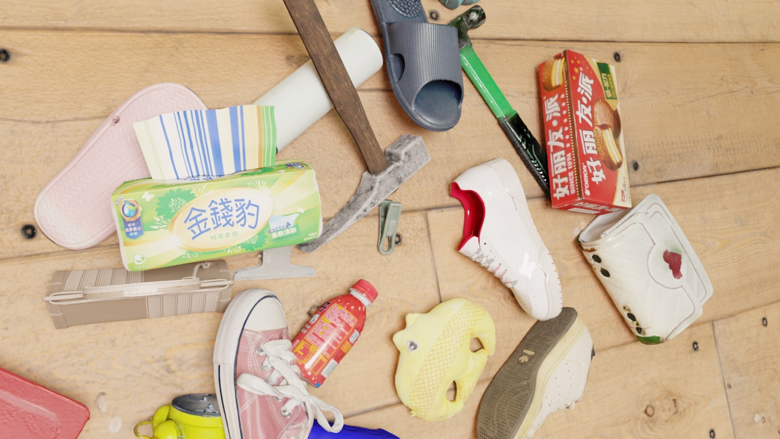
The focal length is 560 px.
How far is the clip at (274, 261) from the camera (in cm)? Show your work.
Edges: (233, 275), (315, 270)
Actual size parallel to the image plane ≈ 10.1 cm
Size in pixels = √((315 - 233)² + (275 - 270)²) = 82 px
Distance from the camera = focal length × actual size / size in pixels = 560 × 10.1 / 82 = 69.0 cm
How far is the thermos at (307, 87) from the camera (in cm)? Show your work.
Edges: (275, 125), (377, 43)
Actual size parallel to the image plane ≈ 16.4 cm
Size in pixels = √((377 - 275)² + (125 - 43)²) = 131 px
Distance from the camera = focal length × actual size / size in pixels = 560 × 16.4 / 131 = 70.1 cm
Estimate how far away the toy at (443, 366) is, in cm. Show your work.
Edges: (443, 301), (443, 420)
Actual size parallel to the image plane ≈ 15.6 cm
Size in pixels = 420 - 301 = 119 px
Distance from the camera = focal length × actual size / size in pixels = 560 × 15.6 / 119 = 73.4 cm
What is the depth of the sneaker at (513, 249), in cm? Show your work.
Edges: (475, 165), (541, 320)
Actual size parallel to the image plane ≈ 23.3 cm
Size in pixels = √((541 - 475)² + (320 - 165)²) = 168 px
Distance from the camera = focal length × actual size / size in pixels = 560 × 23.3 / 168 = 77.7 cm
